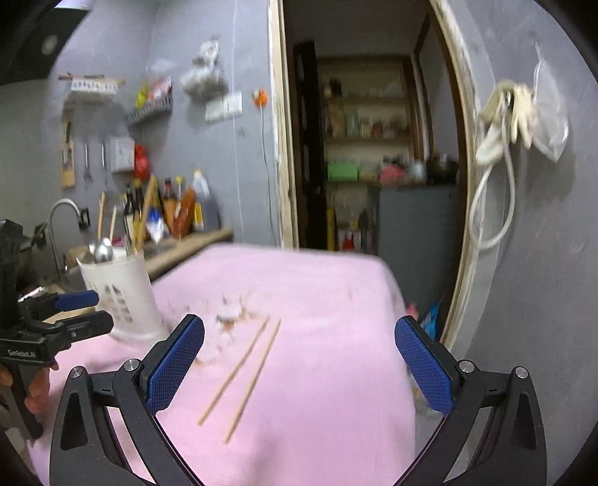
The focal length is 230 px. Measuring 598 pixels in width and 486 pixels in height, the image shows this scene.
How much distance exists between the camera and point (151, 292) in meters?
0.264

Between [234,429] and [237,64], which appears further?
[237,64]

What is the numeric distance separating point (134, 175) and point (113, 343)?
975 mm

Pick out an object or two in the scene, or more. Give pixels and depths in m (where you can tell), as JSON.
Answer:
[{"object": "doorway", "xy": [373, 148], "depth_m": 1.834}, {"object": "sink tap", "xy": [52, 222]}]

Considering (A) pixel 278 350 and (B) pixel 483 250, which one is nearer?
(A) pixel 278 350

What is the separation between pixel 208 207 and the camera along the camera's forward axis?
82.3cm

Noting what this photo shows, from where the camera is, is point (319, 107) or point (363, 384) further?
point (319, 107)

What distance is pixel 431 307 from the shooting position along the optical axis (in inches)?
43.57

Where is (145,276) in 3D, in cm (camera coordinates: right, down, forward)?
(-19.4, 3.4, 24.7)

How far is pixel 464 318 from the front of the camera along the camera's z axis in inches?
29.27

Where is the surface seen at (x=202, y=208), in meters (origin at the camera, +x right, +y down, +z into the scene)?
(-0.356, -0.154, 0.805)

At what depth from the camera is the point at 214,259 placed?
550mm

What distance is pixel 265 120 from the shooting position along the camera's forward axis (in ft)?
2.434

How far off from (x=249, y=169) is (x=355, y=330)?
723mm

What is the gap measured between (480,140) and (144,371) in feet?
3.099

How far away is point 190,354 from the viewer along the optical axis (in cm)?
8.7

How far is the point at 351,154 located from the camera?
191.2 centimetres

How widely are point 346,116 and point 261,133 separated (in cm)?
139.1
